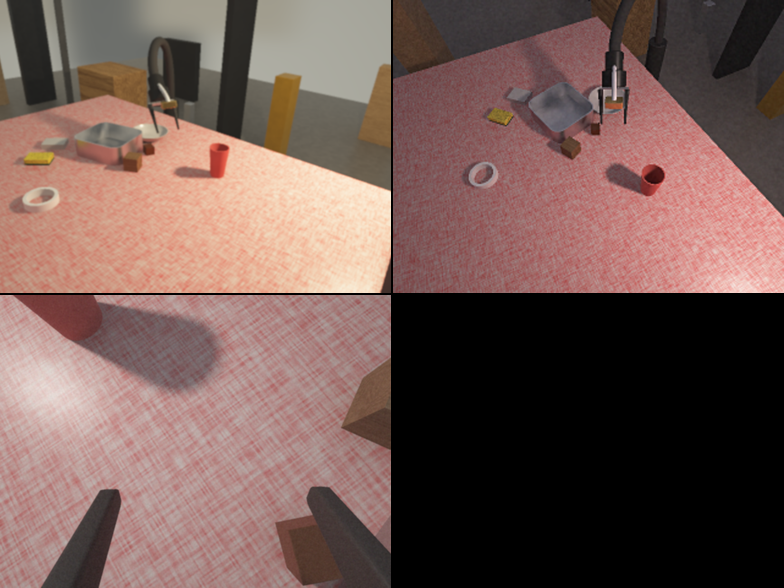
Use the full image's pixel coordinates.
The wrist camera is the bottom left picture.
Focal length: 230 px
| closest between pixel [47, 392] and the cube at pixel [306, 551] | The cube at pixel [306, 551]. |
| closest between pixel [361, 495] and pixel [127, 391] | Pixel [361, 495]. |
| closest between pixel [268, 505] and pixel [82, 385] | Pixel [268, 505]. |
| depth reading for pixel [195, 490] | 20 centimetres. |
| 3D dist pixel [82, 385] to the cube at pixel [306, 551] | 24 centimetres. |
